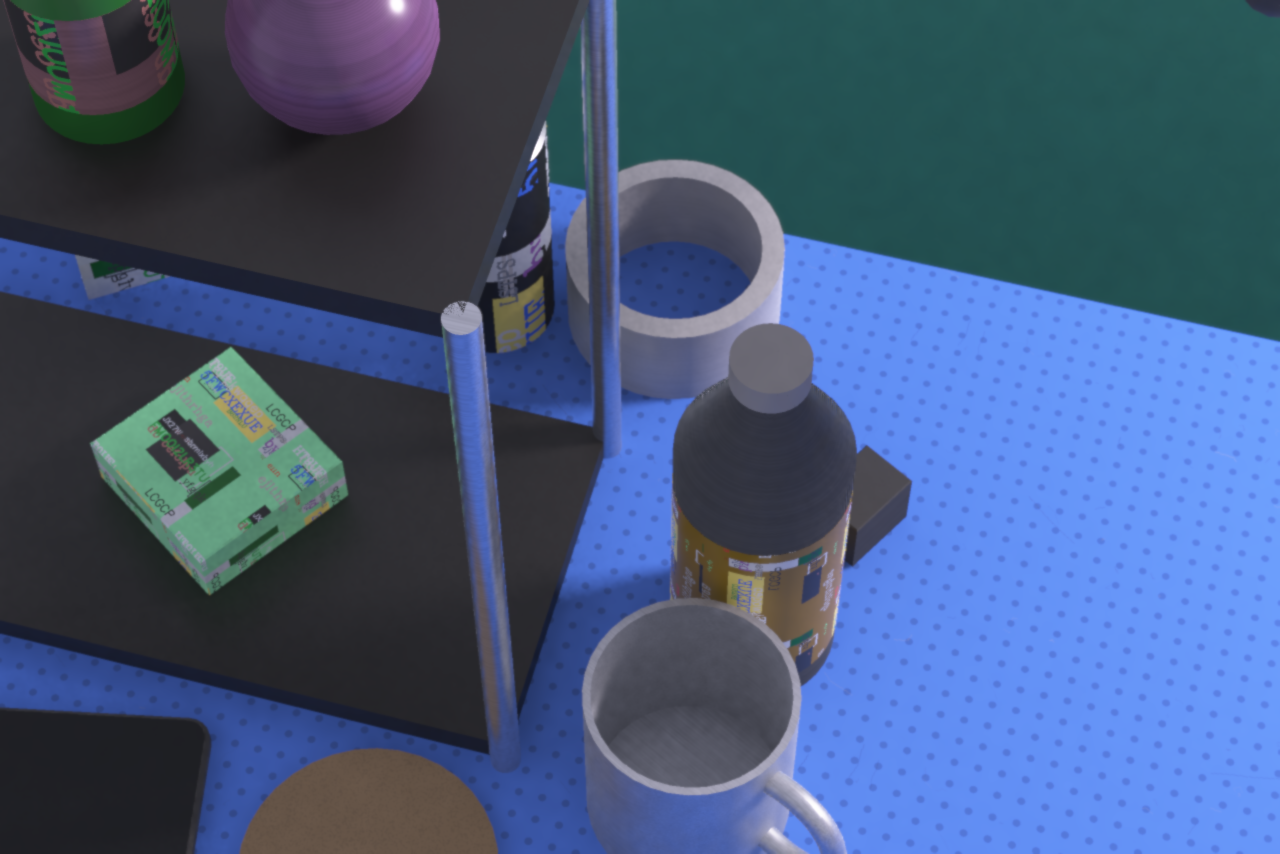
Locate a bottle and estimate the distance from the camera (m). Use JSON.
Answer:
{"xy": [765, 494], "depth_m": 0.980}

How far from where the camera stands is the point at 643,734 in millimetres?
1093

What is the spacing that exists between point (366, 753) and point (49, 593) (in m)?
0.151

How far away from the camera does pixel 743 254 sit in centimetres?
121.0

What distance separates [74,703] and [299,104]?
37.4 cm

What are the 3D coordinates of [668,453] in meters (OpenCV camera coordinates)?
(0.012, 0.011, 1.169)

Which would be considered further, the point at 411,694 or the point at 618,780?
the point at 411,694

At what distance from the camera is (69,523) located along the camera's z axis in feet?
3.726

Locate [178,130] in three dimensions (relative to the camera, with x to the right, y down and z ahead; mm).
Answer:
(-148, -95, 864)

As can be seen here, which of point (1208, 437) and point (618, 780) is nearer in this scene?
point (618, 780)

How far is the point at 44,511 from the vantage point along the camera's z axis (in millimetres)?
1139

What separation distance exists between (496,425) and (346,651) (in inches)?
4.87

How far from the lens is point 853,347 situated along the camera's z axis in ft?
3.933

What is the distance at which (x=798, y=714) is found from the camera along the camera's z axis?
1002mm

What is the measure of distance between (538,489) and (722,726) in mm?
132

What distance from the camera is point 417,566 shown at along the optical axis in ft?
3.689

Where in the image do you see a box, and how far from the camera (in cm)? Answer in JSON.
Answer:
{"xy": [220, 470], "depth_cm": 111.6}

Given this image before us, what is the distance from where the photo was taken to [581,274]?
3.810 ft
